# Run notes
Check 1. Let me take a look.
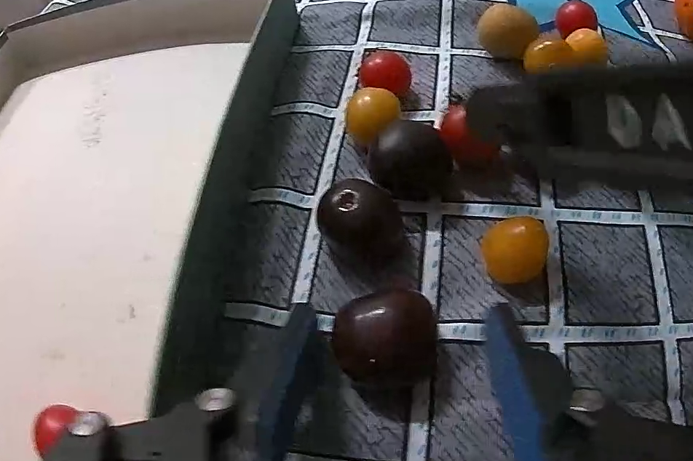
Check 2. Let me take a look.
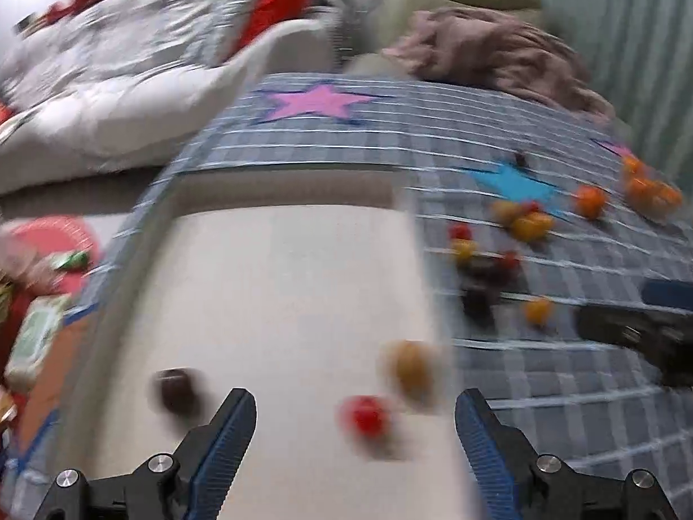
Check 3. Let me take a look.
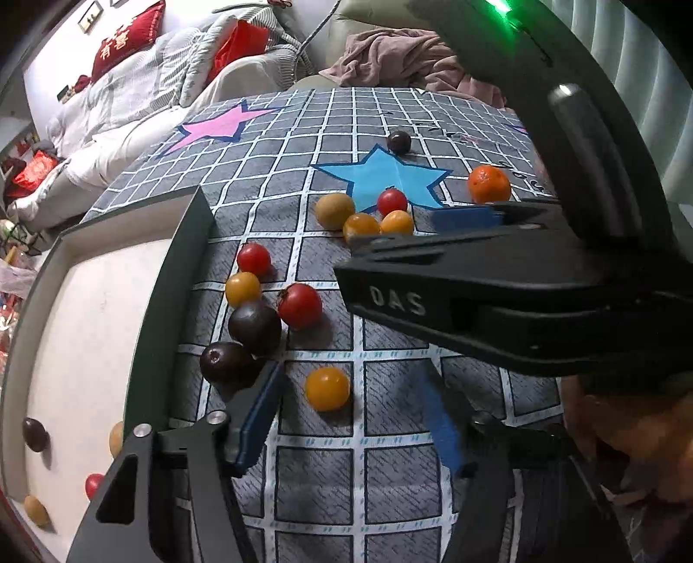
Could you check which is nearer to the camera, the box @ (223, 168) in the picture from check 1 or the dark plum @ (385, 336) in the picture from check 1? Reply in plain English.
The dark plum.
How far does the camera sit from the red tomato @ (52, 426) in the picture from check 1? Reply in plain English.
I'd estimate 8.5 centimetres.
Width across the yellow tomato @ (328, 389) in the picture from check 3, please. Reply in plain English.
2.0 centimetres, roughly.
